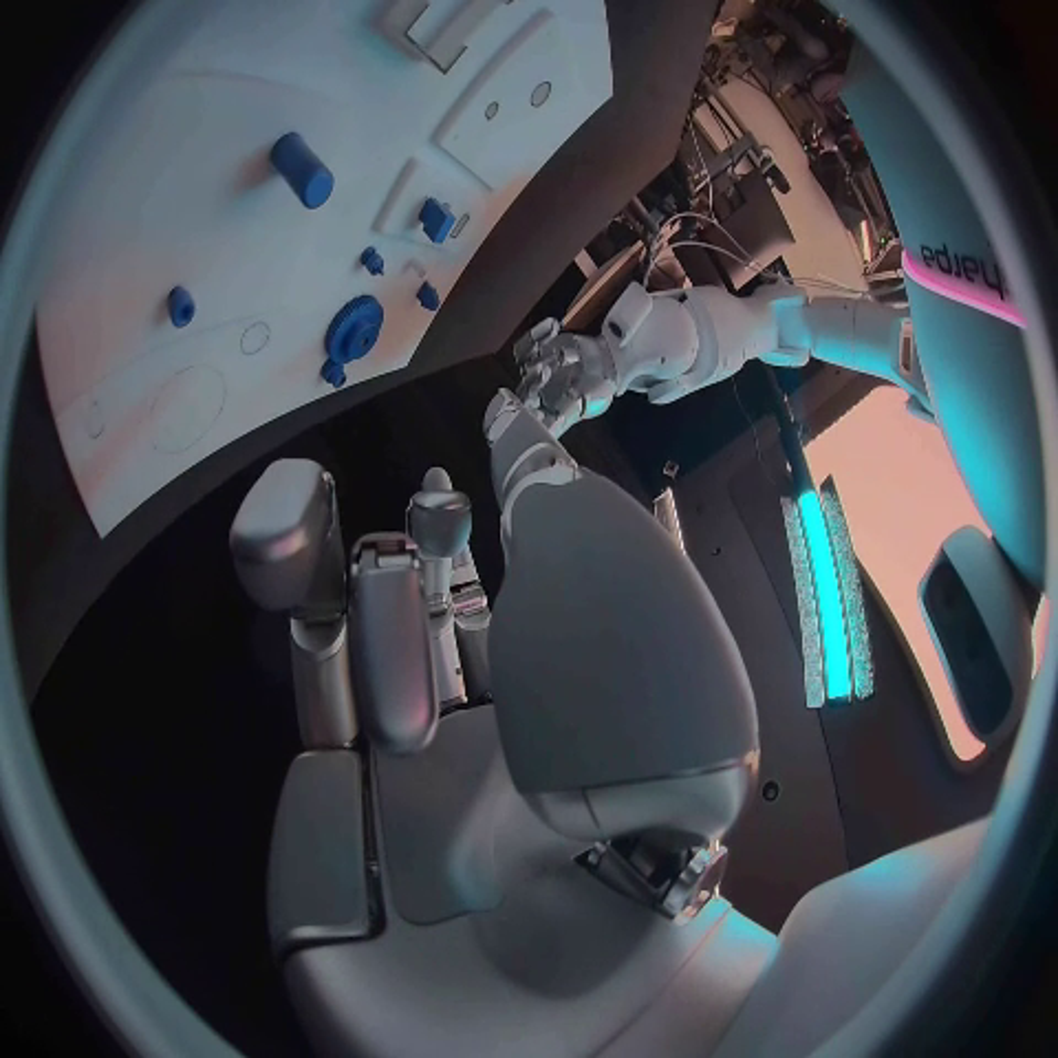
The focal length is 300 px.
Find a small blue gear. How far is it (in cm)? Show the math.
Pixel: (353, 329)
Edges: (338, 363), (371, 296)
Size in the image = √((371 - 338)² + (363 - 296)²) = 75 px
True size ≈ 5.8 cm
Distance = focal length × true size / size in the image = 300 × 5.8 / 75 = 23.2 cm
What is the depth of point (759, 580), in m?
1.475
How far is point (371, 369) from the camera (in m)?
0.321
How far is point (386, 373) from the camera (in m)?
0.371
